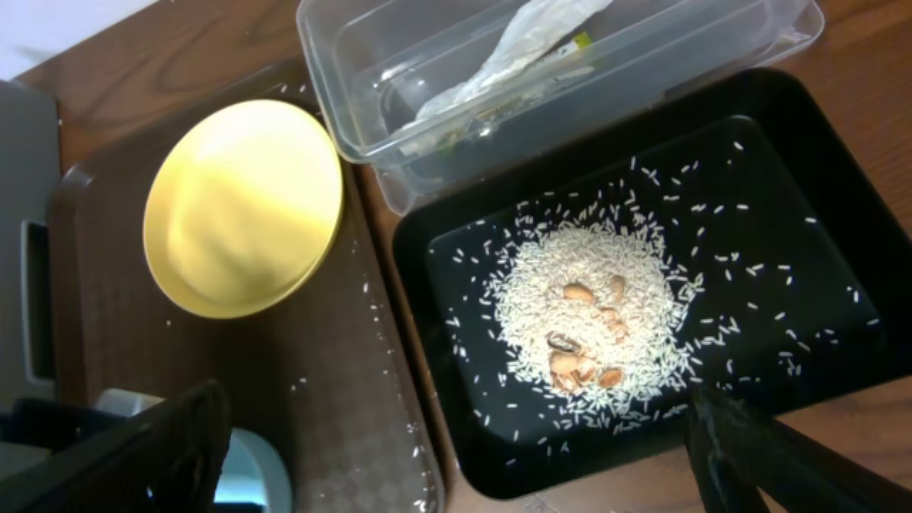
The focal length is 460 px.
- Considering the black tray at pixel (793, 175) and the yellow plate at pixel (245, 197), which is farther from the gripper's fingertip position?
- the yellow plate
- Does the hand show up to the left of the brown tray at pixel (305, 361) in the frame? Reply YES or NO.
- NO
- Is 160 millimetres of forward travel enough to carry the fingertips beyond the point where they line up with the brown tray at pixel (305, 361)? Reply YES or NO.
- NO
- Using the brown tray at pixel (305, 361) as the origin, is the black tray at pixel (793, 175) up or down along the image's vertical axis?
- up
